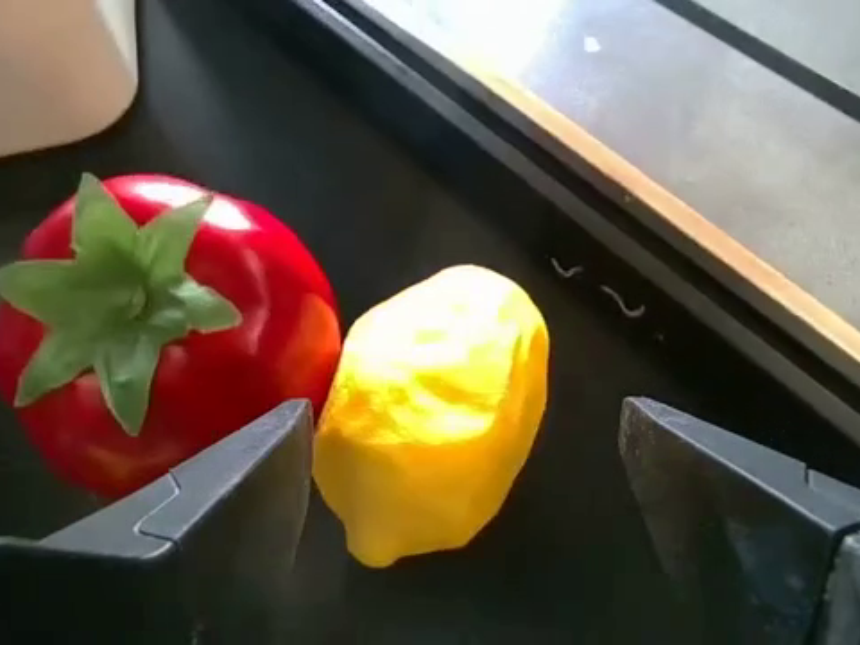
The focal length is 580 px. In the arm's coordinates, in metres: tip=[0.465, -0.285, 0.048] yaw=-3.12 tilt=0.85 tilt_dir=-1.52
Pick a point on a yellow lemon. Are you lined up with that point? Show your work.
Yellow lemon: pixel (430, 404)
Spot straight below the gripper: (477, 433)
Gap right in the picture ≈ -0.009 m
Gap up in the picture ≈ 0.005 m
Picture right, in the arm's axes = (cos(yaw), sin(yaw)) = (cos(-3.12), sin(-3.12)) = (-1.000, -0.022)
Picture up, in the arm's axes = (-sin(yaw), cos(yaw)) = (0.022, -1.000)
Move = gap right × picture right + gap up × picture up = -0.009 × (-1.000, -0.022) + 0.005 × (0.022, -1.000) = (0.009, -0.005) m
Goal = tip + move = (0.465, -0.285) + (0.009, -0.005) = (0.474, -0.290) m
Distance to move = √(0.009² + (-0.005)²) = 0.010 m
Lined up (within 0.02 m)? 0.010 < 0.02, so yes
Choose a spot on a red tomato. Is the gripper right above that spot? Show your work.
Red tomato: pixel (169, 352)
Spot straight below the gripper: (477, 433)
Gap right in the picture ≈ -0.057 m
Gap up in the picture ≈ 0.010 m
Picture right, in the arm's axes = (cos(yaw), sin(yaw)) = (cos(-3.12), sin(-3.12)) = (-1.000, -0.022)
Picture up, in the arm's axes = (-sin(yaw), cos(yaw)) = (0.022, -1.000)
Move = gap right × picture right + gap up × picture up = -0.057 × (-1.000, -0.022) + 0.010 × (0.022, -1.000) = (0.057, -0.009) m
Goal = tip + move = (0.465, -0.285) + (0.057, -0.009) = (0.522, -0.294) m
Distance to move = √(0.057² + (-0.009)²) = 0.058 m
Lined up (within 0.02 m)? 0.058 ≥ 0.02, so no
